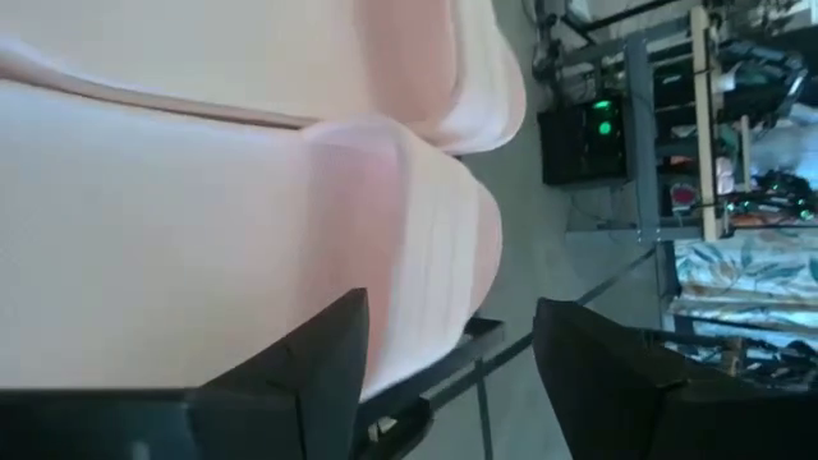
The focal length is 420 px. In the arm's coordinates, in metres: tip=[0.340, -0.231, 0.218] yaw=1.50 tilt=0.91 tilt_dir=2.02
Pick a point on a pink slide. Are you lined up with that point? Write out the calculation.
Pink slide: pixel (194, 225)
Where the gripper would land, going straight down: (322, 289)
Offset right in the picture ≈ -0.042 m
Offset up in the picture ≈ 0.021 m
Picture right, in the arm's axes = (cos(yaw), sin(yaw)) = (cos(1.50), sin(1.50)) = (0.071, 0.997)
Picture up, in the arm's axes = (-sin(yaw), cos(yaw)) = (-0.997, 0.071)
Move = offset right · picture right + offset up · picture up = -0.042 · (0.071, 0.997) + 0.021 · (-0.997, 0.071) = (-0.024, -0.040) m
Target = tip + move = (0.340, -0.231) + (-0.024, -0.040) = (0.316, -0.271) m
Length of the move = √((-0.024)² + (-0.040)²) = 0.047 m
Lined up (within 0.02 m)? 0.047 ≥ 0.02, so no
